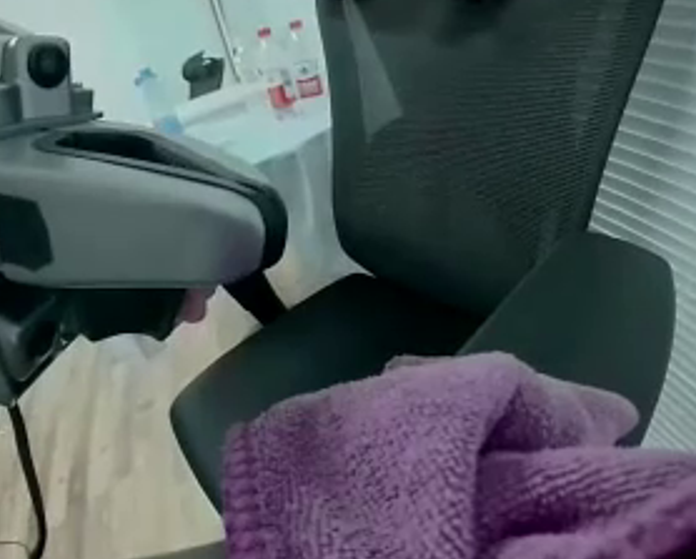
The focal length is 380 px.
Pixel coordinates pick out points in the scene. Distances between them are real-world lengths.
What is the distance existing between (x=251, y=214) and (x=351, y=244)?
619 millimetres

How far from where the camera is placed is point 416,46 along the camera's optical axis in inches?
18.35

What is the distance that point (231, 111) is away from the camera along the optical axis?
0.985 metres

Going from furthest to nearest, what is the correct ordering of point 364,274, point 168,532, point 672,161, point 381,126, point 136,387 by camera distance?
point 136,387, point 168,532, point 364,274, point 381,126, point 672,161

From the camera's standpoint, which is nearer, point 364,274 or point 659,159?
point 659,159

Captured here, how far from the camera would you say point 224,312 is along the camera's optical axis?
5.502 ft

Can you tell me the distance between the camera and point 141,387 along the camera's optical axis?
142.3 cm

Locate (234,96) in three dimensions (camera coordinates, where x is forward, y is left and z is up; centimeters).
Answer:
(97.8, 31.0, 48.8)

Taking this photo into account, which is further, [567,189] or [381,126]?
[381,126]

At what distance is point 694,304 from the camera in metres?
0.378

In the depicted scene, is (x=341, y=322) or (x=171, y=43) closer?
(x=341, y=322)

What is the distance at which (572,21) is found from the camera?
0.315m

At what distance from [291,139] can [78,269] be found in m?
0.733

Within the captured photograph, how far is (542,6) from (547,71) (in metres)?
0.073

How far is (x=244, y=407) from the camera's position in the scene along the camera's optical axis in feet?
1.795

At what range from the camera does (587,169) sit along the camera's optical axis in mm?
346

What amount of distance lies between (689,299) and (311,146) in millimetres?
682

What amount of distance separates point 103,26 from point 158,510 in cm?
394.0

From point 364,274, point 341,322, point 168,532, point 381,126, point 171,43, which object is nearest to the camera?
point 381,126

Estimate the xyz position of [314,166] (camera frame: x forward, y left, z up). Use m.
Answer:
(0.737, 0.068, 0.219)

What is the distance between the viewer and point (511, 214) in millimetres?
445

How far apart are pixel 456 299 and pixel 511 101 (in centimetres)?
31.7

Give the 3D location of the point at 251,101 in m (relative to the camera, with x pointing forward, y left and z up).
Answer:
(0.970, 0.259, 0.468)
